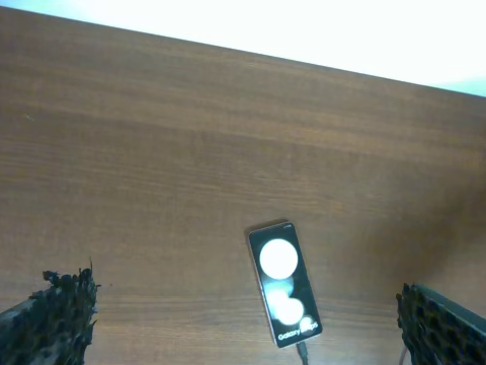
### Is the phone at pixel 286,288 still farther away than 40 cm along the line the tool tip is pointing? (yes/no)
no

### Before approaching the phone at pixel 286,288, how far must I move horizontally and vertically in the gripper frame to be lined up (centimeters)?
The gripper should go 4.6 cm right and 26.9 cm down.

